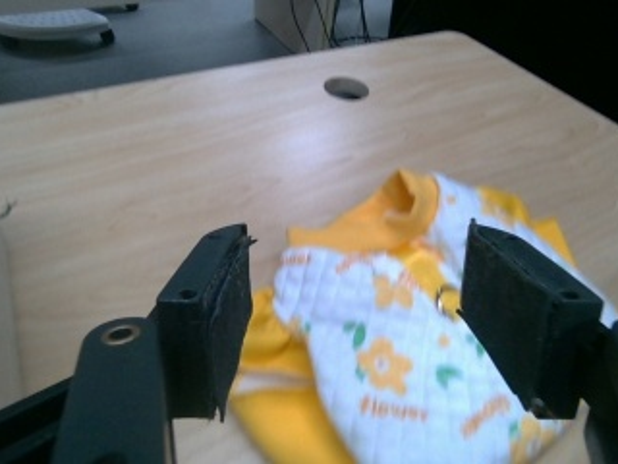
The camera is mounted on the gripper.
Query: So how far away from us is the point at 377,370 in this picture (cm)? A rough figure will do. Digits only.
Result: 21
Query: Distance of the point at 82,47 from camera < 70 cm?
Result: No.
Query: The point at 16,292 — depth (cm)? A rough figure will do. Digits only.
Result: 25
Query: Compared with the point at 350,399, is the point at 617,256 closer to the camera?
Result: No.
Query: i need the depth for the point at 350,107
Measure in cm. A rough figure will do. Digits only.
Result: 42
Query: what is distance of the point at 172,80 to the camera
Measure in cm. A rough figure will do. Digits only.
Result: 43
Query: How far apart, point to point, are the point at 377,370 and the point at 16,292 (cm)? A rough figure will do. Digits only.
Result: 21
